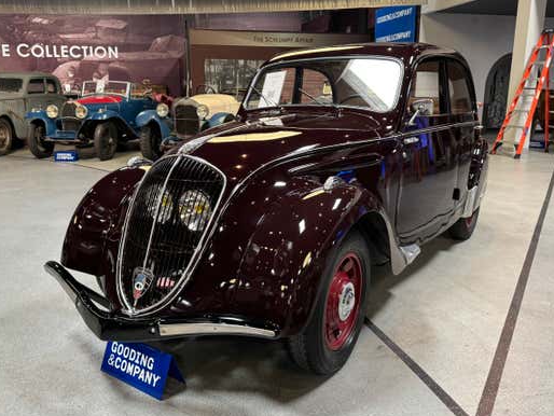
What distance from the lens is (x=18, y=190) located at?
5.64 metres

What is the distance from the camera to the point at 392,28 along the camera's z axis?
40.7 feet

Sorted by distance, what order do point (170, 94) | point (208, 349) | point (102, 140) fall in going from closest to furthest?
point (208, 349)
point (102, 140)
point (170, 94)

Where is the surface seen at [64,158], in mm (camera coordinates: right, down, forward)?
(-3701, -852, 7973)

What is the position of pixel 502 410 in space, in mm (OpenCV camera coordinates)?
(889, 796, 1848)

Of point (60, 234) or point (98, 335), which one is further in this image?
point (60, 234)

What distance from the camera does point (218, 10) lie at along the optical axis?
39.8 feet

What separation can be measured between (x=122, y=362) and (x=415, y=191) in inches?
72.9

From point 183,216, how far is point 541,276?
257 cm

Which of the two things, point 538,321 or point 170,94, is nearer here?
point 538,321

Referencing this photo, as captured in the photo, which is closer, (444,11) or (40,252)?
(40,252)

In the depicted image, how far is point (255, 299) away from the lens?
5.54ft

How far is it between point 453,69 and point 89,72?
12.5m

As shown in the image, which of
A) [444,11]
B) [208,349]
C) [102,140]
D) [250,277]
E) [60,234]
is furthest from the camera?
[444,11]

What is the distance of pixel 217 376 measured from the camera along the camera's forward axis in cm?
204

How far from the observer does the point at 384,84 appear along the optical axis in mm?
2675

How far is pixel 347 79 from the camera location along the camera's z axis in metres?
2.82

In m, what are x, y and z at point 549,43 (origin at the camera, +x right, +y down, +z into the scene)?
(4.67, -2.82, 8.07)

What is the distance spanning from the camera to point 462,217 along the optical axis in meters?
3.64

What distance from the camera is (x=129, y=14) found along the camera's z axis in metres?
12.5

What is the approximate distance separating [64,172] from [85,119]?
136 centimetres

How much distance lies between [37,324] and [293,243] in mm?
1618

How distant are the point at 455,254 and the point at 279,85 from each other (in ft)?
6.15
